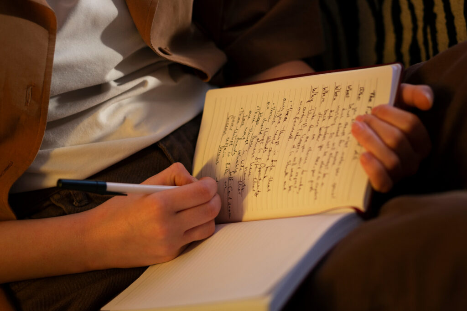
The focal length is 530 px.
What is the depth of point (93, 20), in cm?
54.4
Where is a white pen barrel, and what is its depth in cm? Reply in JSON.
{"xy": [136, 188], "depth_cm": 47.0}
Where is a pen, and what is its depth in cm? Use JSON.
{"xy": [110, 187], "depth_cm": 44.4}
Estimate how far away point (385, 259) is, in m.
0.393
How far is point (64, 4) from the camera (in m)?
0.535
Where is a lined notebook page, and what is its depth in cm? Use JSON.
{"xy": [288, 142], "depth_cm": 50.6}
